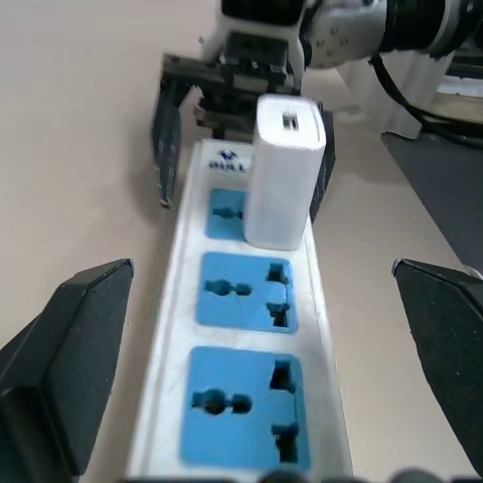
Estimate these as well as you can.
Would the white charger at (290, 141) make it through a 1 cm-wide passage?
No

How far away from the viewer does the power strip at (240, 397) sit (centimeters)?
11.0 cm

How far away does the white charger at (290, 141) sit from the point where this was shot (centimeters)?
12.9 cm

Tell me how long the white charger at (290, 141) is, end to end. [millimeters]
58 mm

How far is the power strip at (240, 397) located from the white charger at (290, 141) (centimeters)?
8.0 cm

